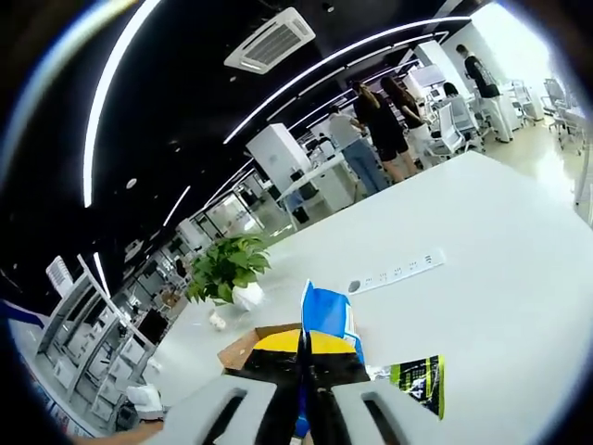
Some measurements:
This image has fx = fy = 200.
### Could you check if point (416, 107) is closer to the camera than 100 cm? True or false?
False.

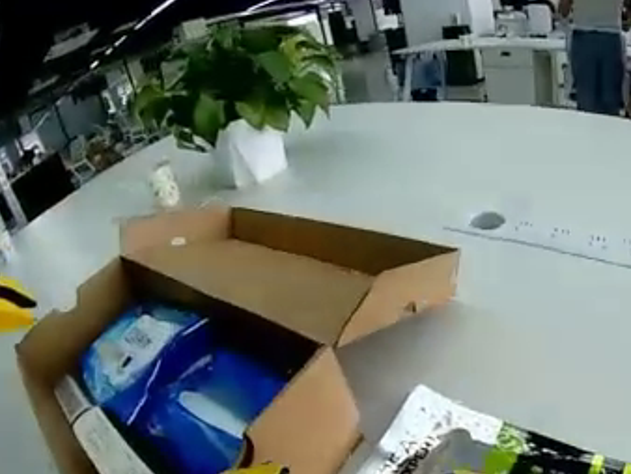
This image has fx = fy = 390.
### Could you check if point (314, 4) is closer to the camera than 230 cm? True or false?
False.

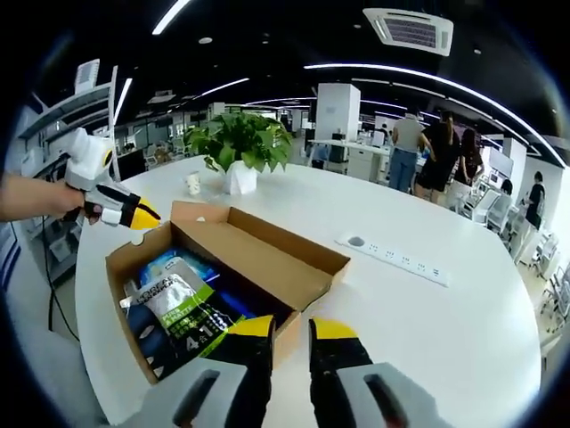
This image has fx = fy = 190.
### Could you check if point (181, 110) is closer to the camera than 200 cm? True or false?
False.

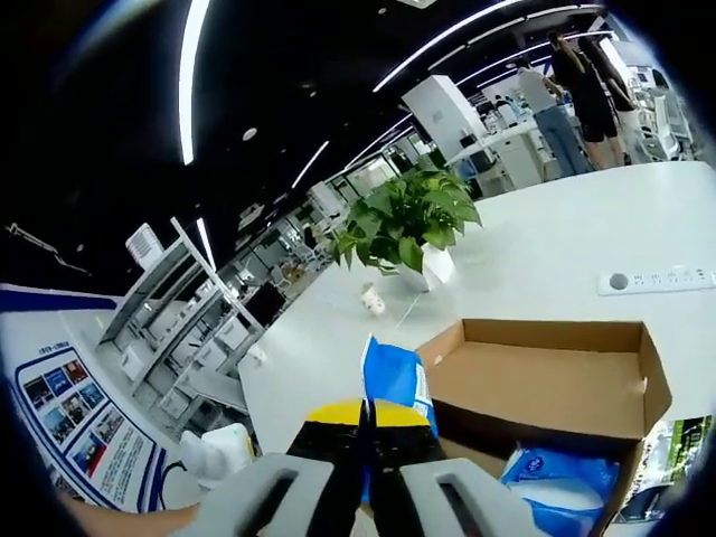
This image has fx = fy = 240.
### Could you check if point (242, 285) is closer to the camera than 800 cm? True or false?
True.

